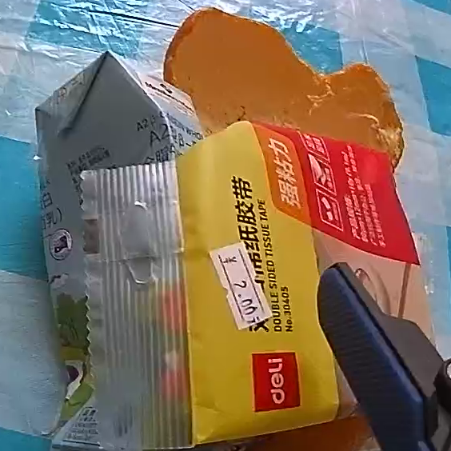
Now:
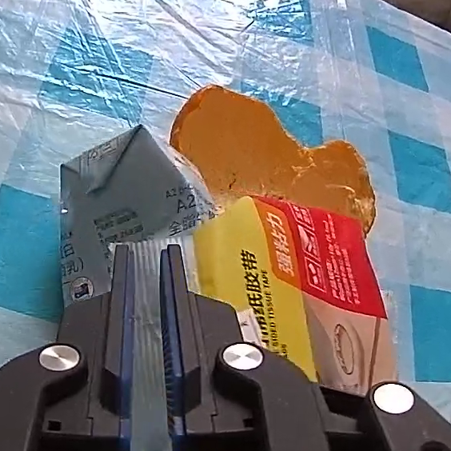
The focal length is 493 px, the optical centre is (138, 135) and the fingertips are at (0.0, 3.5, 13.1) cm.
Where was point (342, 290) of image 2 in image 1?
[364, 230]
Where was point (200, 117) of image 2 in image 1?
[195, 43]
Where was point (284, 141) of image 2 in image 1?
[297, 68]
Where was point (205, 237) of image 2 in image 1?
[189, 164]
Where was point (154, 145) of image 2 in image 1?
[123, 73]
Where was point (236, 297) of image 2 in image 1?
[224, 230]
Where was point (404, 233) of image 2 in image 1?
[438, 167]
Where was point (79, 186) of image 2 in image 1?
[50, 127]
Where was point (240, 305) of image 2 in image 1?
[228, 239]
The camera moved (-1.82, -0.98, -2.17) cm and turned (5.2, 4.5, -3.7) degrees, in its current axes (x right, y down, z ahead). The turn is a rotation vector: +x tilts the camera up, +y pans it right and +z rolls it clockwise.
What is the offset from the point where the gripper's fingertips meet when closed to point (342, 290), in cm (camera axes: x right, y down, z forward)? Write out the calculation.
In image 1: (364, 230)
Lens distortion: too large to triangulate
Depth by eye ≈ 16.7 cm
Right of the camera ≈ 7.6 cm
Down from the camera ≈ 5.8 cm
From the fingertips = (right, down, depth) − fingertips = (7.6, 5.8, 16.7) − (0.0, 3.5, 13.1) = (7.6, 2.3, 3.6) cm
If I closed now, would that point be between the fingertips? no
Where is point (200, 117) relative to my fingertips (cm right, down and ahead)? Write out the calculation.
In image 1: (195, 43)
Lens distortion: small
With the camera's turn undone = (195, 43) rotated by (-5.2, -4.5, 3.7) degrees = (160, 92)
Disparity in x = 160 − 200 = -40 px
Pixels from centre = 160 − 138 = 22 px
Depth = (focal length × move right − pixels from centre × move ahead) ÷ disparity = (493 × (-1.82) − 22 × (-2.17)) ÷ (-40) = (-897.26 − (-47.74)) ÷ (-40) = -849.52 ÷ (-40) = 21.2 cm
Right of the camera = (x − centre x) × depth ÷ focal length = (200 − 138) × 21.2 ÷ 493 = 2.7 cm
Down from the camera = (y − centre y) × depth ÷ focal length = (117 − 135) × 21.2 ÷ 493 = -0.8 cm
From the fingertips = (right, down, depth) − fingertips = (2.7, -0.8, 21.2) − (0.0, 3.5, 13.1) = (2.7, -4.3, 8.1) cm
If I closed now, would that point be between the fingertips? no
